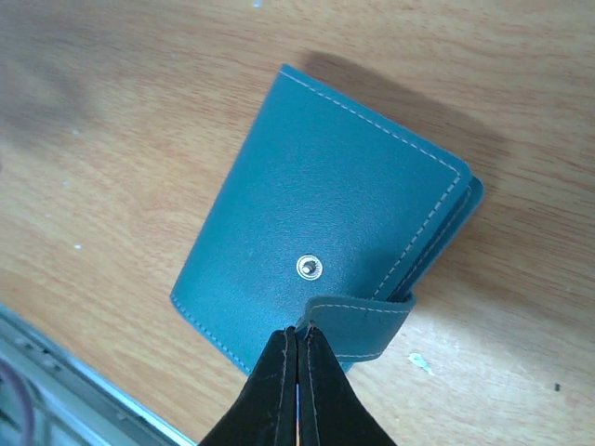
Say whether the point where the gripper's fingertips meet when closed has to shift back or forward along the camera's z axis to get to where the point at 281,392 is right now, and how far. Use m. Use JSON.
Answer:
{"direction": "back", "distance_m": 0.031}

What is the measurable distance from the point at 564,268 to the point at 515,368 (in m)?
0.037

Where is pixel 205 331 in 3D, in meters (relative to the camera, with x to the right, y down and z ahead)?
(-0.035, 0.043, 0.143)

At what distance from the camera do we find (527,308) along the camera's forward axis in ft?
0.379

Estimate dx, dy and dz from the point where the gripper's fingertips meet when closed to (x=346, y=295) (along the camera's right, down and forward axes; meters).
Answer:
(0.016, -0.010, 0.019)

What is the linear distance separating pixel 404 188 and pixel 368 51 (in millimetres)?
53

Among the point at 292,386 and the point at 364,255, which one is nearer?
the point at 292,386

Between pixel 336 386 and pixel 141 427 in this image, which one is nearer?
pixel 336 386

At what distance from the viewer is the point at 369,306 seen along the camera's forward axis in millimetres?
101

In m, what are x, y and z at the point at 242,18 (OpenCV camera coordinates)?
(-0.020, -0.079, 0.141)

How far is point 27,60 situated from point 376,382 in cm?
23.3

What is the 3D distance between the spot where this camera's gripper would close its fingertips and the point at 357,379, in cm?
6.0

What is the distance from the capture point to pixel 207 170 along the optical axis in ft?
0.514

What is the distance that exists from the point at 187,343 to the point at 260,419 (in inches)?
5.17

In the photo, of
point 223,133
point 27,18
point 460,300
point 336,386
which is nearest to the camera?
point 336,386

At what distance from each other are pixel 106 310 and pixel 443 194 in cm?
17.9

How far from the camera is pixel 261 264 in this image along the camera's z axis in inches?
5.04

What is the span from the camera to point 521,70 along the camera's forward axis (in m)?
0.108

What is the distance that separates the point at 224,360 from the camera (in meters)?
0.167

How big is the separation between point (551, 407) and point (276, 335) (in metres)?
0.098

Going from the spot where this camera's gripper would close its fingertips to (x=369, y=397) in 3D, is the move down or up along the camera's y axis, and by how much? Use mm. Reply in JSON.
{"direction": "down", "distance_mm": 35}

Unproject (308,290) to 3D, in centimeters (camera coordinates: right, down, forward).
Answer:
(0.4, 2.3, 12.0)

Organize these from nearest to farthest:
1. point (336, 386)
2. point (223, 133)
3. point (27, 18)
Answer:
point (336, 386) < point (223, 133) < point (27, 18)

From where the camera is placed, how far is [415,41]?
0.118 metres

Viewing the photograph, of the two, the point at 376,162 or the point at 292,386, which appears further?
the point at 376,162

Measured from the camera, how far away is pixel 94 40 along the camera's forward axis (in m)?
0.172

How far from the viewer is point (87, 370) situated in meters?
0.234
